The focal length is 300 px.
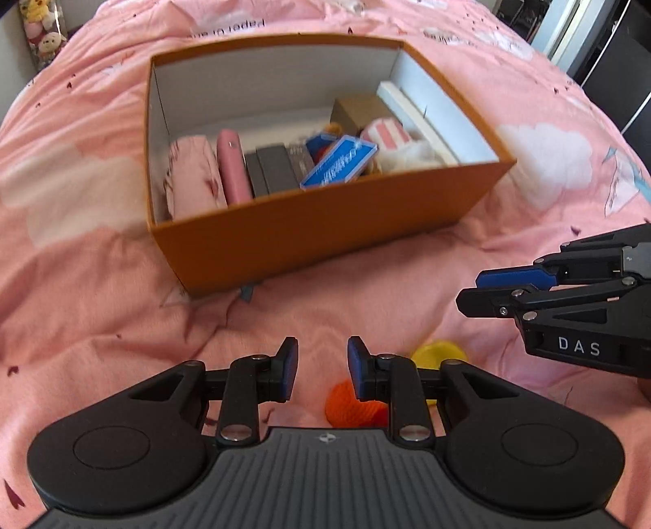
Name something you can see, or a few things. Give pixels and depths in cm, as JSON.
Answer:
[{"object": "blue card", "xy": [340, 163], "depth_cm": 20.5}, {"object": "pink case", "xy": [233, 167], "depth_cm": 20.9}, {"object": "striped plush", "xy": [387, 136], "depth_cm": 25.3}, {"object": "orange box", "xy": [326, 228], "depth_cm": 19.8}]

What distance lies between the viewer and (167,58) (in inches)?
7.95

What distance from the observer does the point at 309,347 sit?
21.1 cm

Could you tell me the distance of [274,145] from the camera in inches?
8.97

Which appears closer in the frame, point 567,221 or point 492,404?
point 492,404

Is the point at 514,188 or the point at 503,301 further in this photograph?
the point at 514,188

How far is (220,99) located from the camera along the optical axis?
0.27m

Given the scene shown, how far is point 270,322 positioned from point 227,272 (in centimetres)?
5.0

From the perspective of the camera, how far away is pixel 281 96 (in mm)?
299

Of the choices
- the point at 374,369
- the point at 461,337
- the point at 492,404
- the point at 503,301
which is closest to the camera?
the point at 492,404

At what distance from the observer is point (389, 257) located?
0.26 meters

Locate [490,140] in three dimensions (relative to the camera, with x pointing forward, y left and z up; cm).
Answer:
(23.2, -14.8, 11.7)

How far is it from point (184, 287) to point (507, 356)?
0.27 meters

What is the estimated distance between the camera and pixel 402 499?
4.0 centimetres

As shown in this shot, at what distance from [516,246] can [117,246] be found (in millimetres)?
354

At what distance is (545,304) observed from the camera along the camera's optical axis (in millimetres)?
123

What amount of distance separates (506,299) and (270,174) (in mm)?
182

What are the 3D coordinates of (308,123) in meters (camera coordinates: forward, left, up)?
(0.318, 0.025, 0.164)
